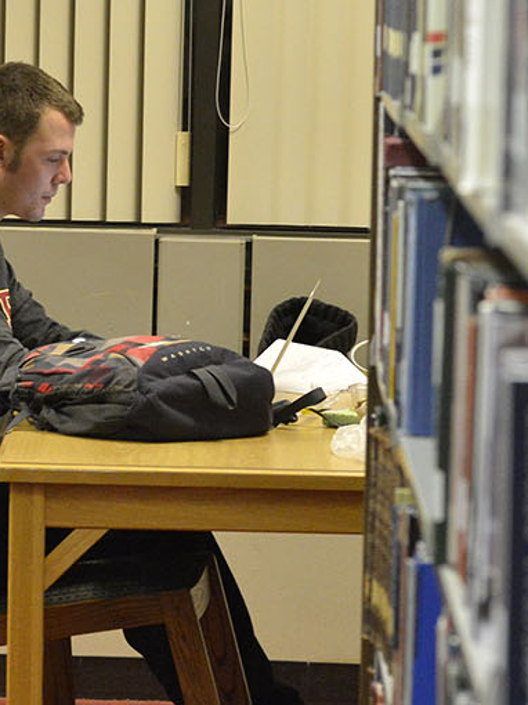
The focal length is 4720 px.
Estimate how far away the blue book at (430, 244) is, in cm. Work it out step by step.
Endpoints: (462, 209), (407, 434)
Actual size ≈ 34.0 cm
Size in the image = √((462 - 407)² + (434 - 209)²) = 232 px
Distance from the camera = focal length × actual size / size in the image = 4720 × 34.0 / 232 = 691.7 cm
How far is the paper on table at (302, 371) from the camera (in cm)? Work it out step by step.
Endpoints: (252, 361), (366, 383)
Actual size ≈ 21.2 cm
Size in the image = √((366 - 252)² + (383 - 361)²) = 116 px
Distance from the camera = focal length × actual size / size in the image = 4720 × 21.2 / 116 = 862.6 cm
